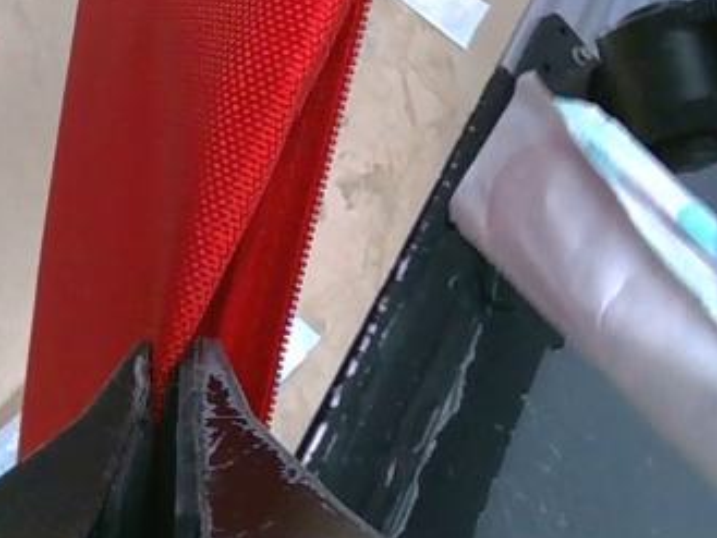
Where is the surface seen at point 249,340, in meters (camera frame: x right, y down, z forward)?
(-0.017, 0.011, 0.143)

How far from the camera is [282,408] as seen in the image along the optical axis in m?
0.458

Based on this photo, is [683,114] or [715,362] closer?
[715,362]

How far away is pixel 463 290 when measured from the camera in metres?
0.550

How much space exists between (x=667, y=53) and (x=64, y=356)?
0.415 m

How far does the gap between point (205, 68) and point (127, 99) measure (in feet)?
0.073

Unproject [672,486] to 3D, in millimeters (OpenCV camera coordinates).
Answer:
(196, 137, 636)

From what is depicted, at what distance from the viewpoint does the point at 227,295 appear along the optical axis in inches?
5.52

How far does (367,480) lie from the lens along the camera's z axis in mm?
480

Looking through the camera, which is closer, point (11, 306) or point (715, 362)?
point (715, 362)

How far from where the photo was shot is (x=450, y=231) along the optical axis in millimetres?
556

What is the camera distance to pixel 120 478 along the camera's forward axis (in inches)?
3.55

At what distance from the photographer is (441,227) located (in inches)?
21.67

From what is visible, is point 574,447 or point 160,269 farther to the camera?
point 574,447

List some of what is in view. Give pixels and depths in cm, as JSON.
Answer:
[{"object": "red pouch", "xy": [229, 66], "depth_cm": 12.7}]

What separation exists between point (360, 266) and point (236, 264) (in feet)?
1.208

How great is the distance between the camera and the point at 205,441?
103 mm

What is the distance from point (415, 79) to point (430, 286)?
0.127 metres
